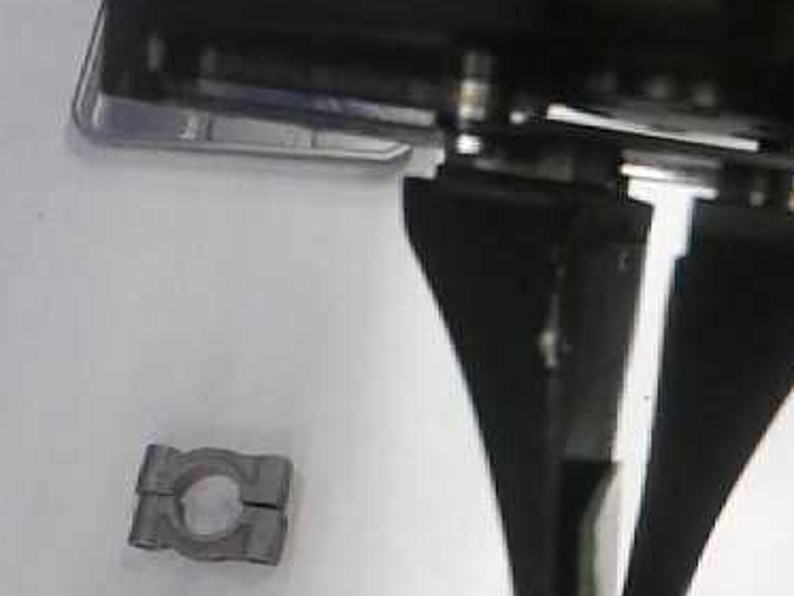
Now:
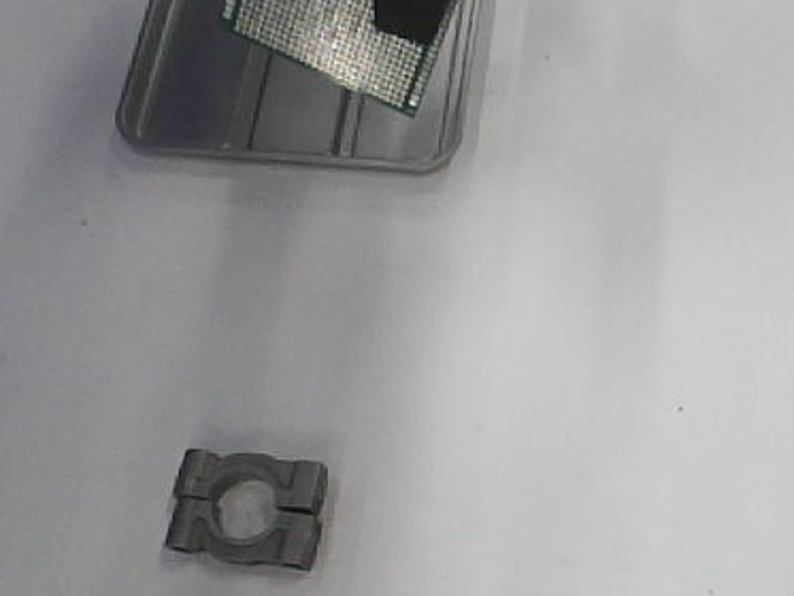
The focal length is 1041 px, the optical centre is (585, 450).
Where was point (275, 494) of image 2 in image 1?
[239, 489]
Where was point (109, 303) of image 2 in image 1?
[67, 298]
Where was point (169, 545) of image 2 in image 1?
[132, 542]
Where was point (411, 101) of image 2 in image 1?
moved
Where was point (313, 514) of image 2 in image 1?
[279, 508]
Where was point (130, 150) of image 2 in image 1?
[86, 142]
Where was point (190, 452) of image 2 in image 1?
[152, 447]
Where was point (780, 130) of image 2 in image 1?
hidden
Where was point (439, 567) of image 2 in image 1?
[408, 560]
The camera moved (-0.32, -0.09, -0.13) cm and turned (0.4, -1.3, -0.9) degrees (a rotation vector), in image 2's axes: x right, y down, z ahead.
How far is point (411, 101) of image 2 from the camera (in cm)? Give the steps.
In image 1: it moved, so can't triangulate
Estimated depth ≈ 42.2 cm
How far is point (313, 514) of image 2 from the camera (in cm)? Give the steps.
In image 1: (279, 508)
Lens distortion: small
With the camera's turn undone = (279, 508) rotated by (-0.4, 1.3, 0.9) degrees = (303, 510)
Parallax in x = 303 − 313 = -10 px
Pixels from centre = 303 − 585 = -282 px
Depth = (focal length × move right − pixels from centre × move ahead) / parallax = (1041 × (-0.32) − (-282) × (-0.13)) / (-10) = (-333.12 − 36.66) / (-10) = -369.78 / (-10) = 37.0 cm
